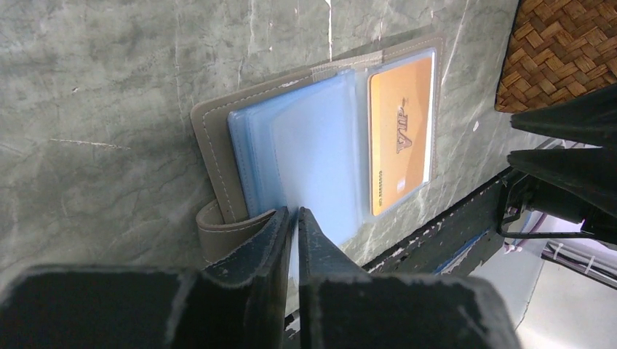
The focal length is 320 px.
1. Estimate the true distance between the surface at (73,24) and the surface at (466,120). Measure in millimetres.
264 mm
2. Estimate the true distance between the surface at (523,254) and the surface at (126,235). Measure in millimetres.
643 mm
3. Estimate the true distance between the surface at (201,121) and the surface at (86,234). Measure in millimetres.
56 mm
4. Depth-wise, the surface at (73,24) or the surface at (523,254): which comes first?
the surface at (73,24)
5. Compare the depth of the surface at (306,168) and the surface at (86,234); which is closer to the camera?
the surface at (86,234)
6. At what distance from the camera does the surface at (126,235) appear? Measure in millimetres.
116 mm
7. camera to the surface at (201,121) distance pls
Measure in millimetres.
119 mm
